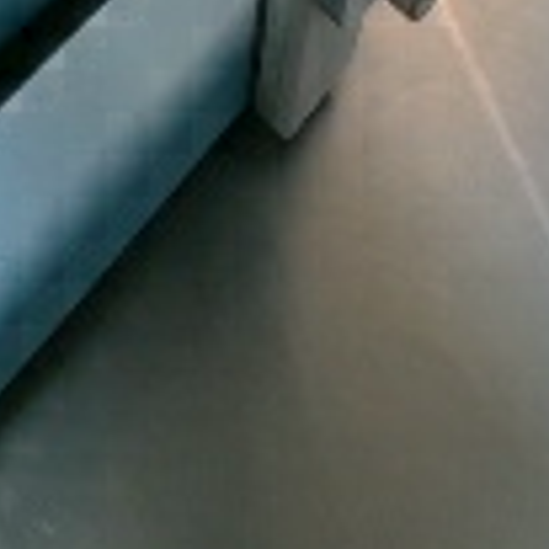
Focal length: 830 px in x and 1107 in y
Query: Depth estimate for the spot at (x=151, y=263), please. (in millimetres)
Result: 131 mm
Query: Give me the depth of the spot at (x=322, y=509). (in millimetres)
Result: 123 mm
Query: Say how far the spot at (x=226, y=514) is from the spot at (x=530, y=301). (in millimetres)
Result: 54 mm
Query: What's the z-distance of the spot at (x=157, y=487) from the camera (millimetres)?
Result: 120 mm
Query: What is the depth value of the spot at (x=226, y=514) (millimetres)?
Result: 121 mm
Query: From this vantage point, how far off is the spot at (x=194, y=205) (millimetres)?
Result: 135 mm
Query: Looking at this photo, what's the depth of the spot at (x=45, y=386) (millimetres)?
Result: 121 mm
